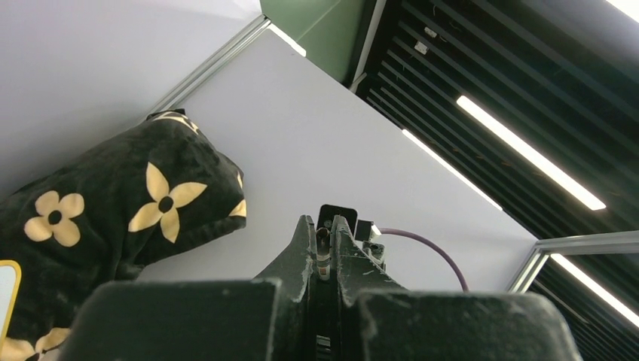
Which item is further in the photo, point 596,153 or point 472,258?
point 596,153

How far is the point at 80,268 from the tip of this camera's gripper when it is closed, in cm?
62.9

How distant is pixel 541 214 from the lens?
2.650m

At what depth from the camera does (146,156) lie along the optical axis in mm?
670

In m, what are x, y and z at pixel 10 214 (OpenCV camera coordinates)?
(-0.553, 0.060, 0.567)

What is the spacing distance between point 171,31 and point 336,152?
1.641ft

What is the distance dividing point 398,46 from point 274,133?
2.143 m

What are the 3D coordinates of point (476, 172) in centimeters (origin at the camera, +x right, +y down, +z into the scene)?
(138.0, -7.3, 294.8)

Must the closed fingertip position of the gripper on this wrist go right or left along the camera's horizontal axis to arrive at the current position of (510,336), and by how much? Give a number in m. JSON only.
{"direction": "right", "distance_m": 0.018}

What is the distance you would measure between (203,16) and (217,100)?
0.213 meters

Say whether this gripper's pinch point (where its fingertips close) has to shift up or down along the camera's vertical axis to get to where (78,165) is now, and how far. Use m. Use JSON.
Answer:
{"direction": "up", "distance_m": 0.049}

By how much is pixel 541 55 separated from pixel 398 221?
172.4 cm

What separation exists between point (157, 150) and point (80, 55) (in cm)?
22.7

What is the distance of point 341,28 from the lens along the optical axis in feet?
7.442

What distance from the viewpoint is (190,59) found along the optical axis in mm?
877

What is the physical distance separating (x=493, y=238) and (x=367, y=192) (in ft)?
1.190

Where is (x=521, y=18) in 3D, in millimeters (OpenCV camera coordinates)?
(1062, -879, 1741)

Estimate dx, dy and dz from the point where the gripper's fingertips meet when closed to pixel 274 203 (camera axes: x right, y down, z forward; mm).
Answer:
(-131, 40, 703)

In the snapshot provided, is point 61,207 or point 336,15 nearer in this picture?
point 61,207

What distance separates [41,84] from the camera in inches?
23.86

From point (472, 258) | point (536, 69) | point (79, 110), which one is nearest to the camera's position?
point (79, 110)

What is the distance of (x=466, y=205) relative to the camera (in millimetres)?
889

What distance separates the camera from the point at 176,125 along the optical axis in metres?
0.733

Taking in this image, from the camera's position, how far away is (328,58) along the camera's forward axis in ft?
8.020

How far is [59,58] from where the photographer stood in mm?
602

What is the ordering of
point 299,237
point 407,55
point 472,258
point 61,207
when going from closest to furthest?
point 299,237 → point 61,207 → point 472,258 → point 407,55

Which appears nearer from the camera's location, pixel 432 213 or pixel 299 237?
pixel 299 237
